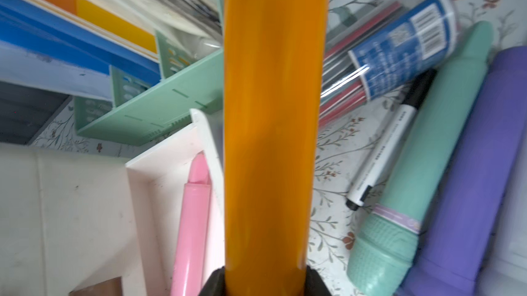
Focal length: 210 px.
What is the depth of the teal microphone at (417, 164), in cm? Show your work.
Real size ≈ 23.0 cm
Edge pixels: (367, 294), (470, 29)
Size in pixels = √((470 − 367)² + (294 − 29)²) = 284 px
Distance = focal length × real size ÷ size in pixels = 210 × 23.0 ÷ 284 = 17.0 cm
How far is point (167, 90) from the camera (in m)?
0.233
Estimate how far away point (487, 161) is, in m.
0.159
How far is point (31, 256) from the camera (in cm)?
15.5
